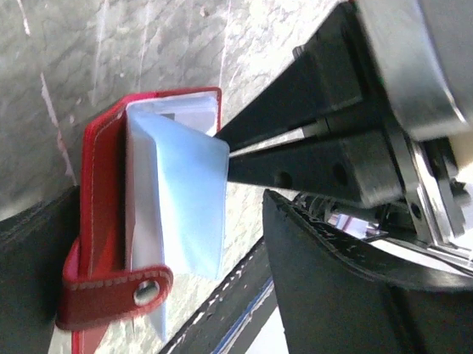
Question: Check whether the red card holder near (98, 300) sits less than 0.02 m away from the jaw tips.
Answer: no

